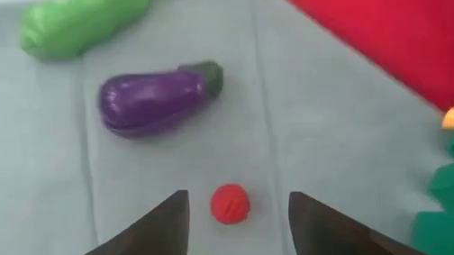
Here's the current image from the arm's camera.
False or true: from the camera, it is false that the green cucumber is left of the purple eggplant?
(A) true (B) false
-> (B) false
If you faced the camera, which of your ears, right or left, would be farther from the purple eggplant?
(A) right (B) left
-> (B) left
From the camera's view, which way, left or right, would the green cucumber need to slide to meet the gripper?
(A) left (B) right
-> (B) right
